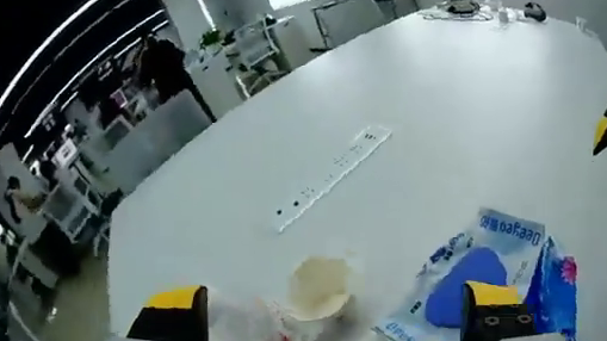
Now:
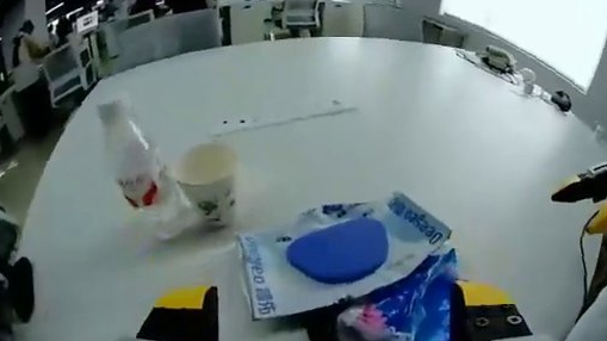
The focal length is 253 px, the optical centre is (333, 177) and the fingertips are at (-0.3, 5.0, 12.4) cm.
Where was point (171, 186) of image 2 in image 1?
[294, 324]
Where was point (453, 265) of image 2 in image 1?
[555, 251]
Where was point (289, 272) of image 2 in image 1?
[438, 334]
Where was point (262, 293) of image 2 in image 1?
out of view
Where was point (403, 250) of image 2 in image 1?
[516, 263]
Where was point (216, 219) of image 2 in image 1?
[339, 321]
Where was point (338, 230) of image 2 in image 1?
[457, 273]
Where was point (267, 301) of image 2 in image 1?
out of view
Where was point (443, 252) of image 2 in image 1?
[545, 247]
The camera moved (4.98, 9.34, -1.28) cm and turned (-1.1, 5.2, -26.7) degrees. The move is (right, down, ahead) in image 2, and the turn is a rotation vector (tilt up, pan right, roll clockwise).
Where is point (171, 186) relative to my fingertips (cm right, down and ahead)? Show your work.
Same point in image 1: (294, 324)
Lens distortion: too large to triangulate
Depth ≈ 22.1 cm
Right of the camera ≈ -16.7 cm
Down from the camera ≈ 1.0 cm
From the fingertips = (right, down, depth) - fingertips = (-16.7, 1.0, 22.1) - (-0.3, 5.0, 12.4) = (-16.4, -4.0, 9.7) cm
Between the fingers? no
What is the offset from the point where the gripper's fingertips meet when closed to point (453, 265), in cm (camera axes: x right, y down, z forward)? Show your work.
Same point in image 1: (555, 251)
Lens distortion: too large to triangulate
Depth ≈ 24.2 cm
Right of the camera ≈ 13.1 cm
Down from the camera ≈ 9.6 cm
From the fingertips = (right, down, depth) - fingertips = (13.1, 9.6, 24.2) - (-0.3, 5.0, 12.4) = (13.4, 4.6, 11.8) cm
Between the fingers? no
